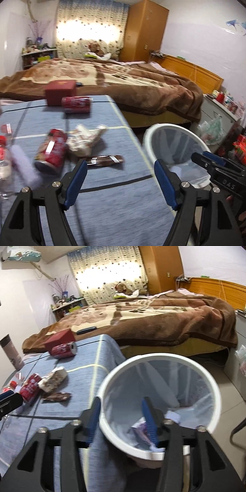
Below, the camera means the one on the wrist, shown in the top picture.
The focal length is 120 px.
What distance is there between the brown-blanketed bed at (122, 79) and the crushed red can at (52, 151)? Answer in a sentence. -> From the brown-blanketed bed at (122, 79) to the crushed red can at (52, 151) it is 82.4 centimeters.
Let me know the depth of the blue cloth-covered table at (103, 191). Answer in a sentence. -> The distance between the lens and the blue cloth-covered table at (103, 191) is 16.9 centimeters.
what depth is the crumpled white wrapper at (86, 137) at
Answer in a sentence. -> The z-distance from the camera to the crumpled white wrapper at (86, 137) is 21.3 centimeters.
